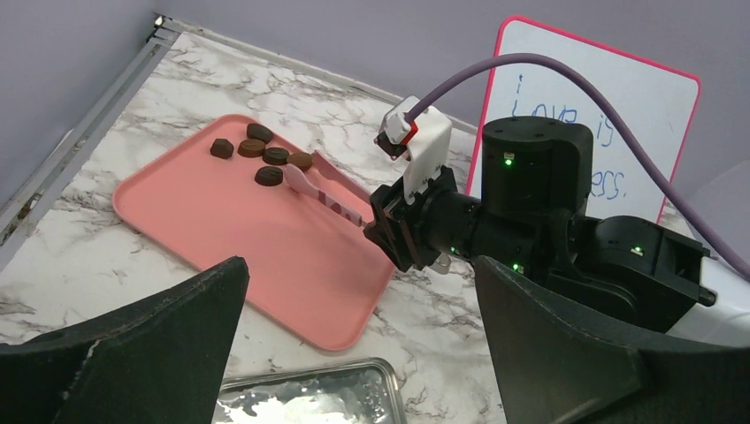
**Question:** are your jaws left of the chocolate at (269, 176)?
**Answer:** no

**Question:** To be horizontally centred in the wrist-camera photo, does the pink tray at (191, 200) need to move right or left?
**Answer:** right

